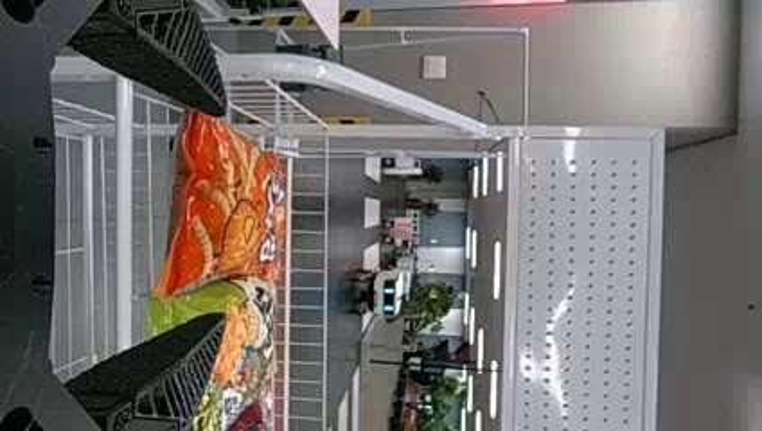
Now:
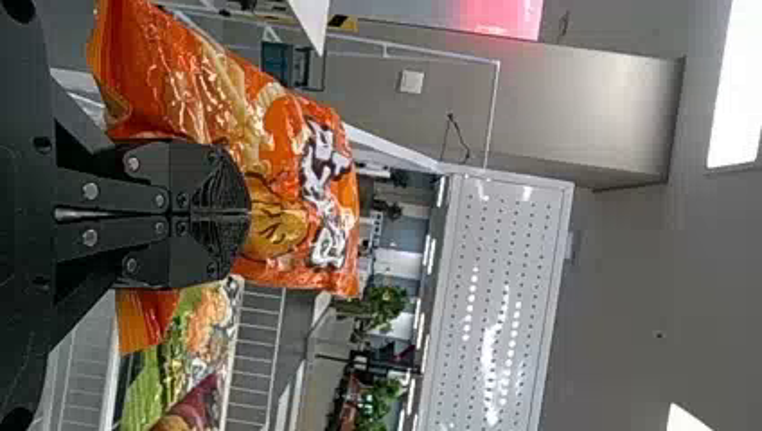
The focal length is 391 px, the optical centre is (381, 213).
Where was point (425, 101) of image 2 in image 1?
[452, 84]
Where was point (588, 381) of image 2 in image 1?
[668, 365]
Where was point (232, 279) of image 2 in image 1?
[263, 290]
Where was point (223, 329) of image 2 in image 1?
[259, 350]
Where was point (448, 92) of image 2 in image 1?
[474, 72]
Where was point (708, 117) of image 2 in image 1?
out of view
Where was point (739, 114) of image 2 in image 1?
out of view
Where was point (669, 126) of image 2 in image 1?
[732, 71]
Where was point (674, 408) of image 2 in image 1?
out of view
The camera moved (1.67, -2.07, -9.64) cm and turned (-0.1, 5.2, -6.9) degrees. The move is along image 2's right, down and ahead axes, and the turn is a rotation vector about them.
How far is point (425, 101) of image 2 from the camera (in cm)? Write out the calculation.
Match in image 1: (452, 84)
Lens distortion: small
With the camera's turn undone = (452, 84) rotated by (0.1, -5.2, 6.9) degrees = (431, 92)
Disparity in y = 92 - 101 = -9 px, too small to triangulate
Depth ≈ 226.8 cm
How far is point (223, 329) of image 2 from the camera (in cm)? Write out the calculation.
Match in image 1: (259, 350)
Lens distortion: small
With the camera's turn undone = (259, 350) rotated by (0.1, -5.2, 6.9) degrees = (203, 336)
Disparity in x = 203 - 223 = -20 px
Pixels from centre = 203 - 381 = -178 px
Depth = (focal length × move right - pixels from centre × move ahead) / disparity = (391 × 1.67 - (-178) × (-9.64)) / (-20) = (652.97 - 1715.92) / (-20) = -1062.95 / (-20) = 53.1 cm
